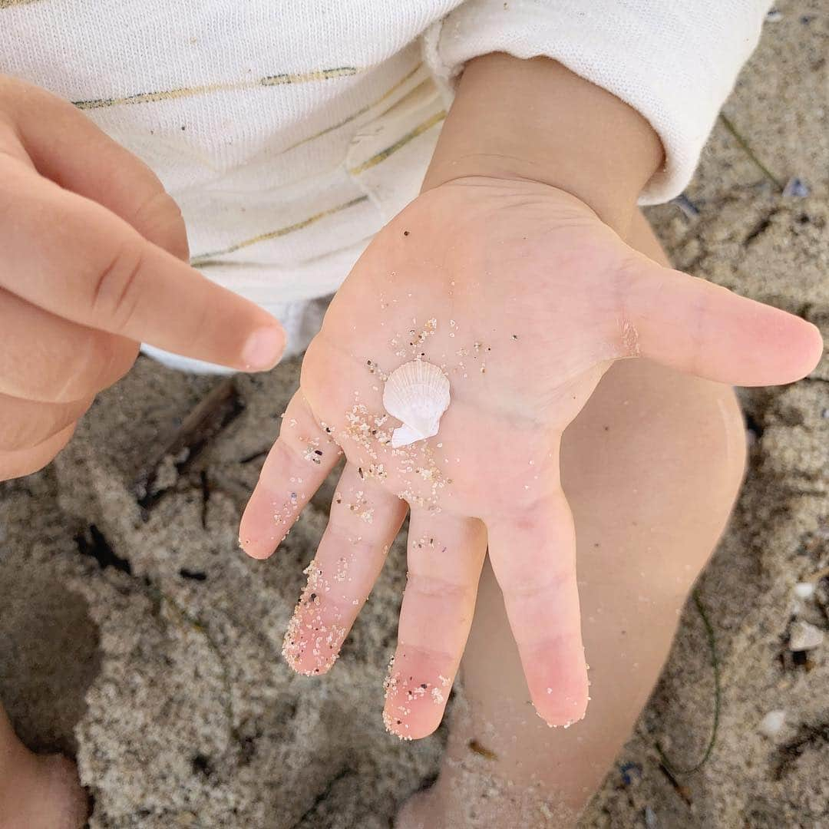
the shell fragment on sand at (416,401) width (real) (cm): 1
